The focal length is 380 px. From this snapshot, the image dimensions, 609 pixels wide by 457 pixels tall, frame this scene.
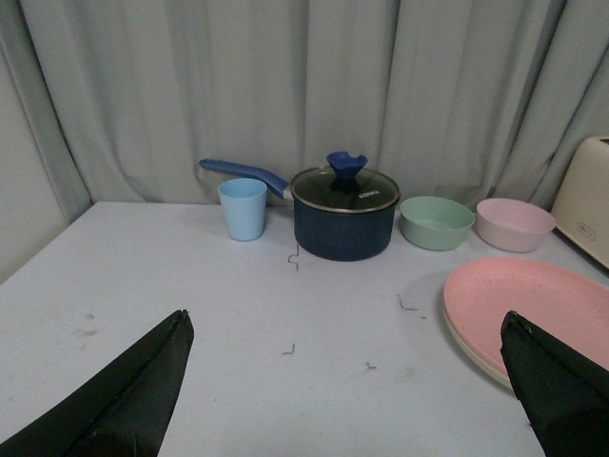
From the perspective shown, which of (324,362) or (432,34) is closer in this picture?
(324,362)

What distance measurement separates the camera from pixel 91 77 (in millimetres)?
582

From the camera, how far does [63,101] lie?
1.967 ft

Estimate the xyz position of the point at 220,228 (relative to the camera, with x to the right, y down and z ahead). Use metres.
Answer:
(-0.144, -0.009, 0.653)

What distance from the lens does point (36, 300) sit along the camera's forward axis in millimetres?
496

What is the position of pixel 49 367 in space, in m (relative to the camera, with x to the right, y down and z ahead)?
(-0.272, 0.143, 0.403)

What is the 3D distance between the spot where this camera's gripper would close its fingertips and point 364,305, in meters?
0.403

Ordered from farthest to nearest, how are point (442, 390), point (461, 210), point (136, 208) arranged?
point (136, 208) → point (461, 210) → point (442, 390)

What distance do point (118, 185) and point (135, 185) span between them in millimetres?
30

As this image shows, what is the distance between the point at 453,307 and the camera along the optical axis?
0.461m

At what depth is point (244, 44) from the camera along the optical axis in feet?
1.806

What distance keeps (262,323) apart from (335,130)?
1.104ft

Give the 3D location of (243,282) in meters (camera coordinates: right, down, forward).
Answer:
(-0.086, 0.067, 0.532)

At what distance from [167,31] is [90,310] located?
1.313 ft

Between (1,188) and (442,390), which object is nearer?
(442,390)

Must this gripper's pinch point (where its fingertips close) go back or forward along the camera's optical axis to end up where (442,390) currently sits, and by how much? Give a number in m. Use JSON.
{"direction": "forward", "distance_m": 0.280}

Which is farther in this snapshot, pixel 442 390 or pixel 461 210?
pixel 461 210

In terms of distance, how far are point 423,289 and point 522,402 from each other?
1.467 ft

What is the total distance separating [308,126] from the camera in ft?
2.021

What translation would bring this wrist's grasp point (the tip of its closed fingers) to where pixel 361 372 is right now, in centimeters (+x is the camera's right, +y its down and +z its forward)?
(5.1, 12.5, 29.8)

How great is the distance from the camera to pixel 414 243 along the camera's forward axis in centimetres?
61.6

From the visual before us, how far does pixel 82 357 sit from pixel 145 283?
0.134 m

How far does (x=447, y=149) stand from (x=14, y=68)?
664 millimetres

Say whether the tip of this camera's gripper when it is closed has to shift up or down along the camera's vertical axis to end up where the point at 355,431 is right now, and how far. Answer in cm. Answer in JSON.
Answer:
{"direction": "down", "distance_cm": 15.9}

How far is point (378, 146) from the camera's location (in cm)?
63.9

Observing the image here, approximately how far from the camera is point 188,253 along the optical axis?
0.590 meters

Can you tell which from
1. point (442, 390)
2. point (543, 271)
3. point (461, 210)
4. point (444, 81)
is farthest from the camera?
point (461, 210)
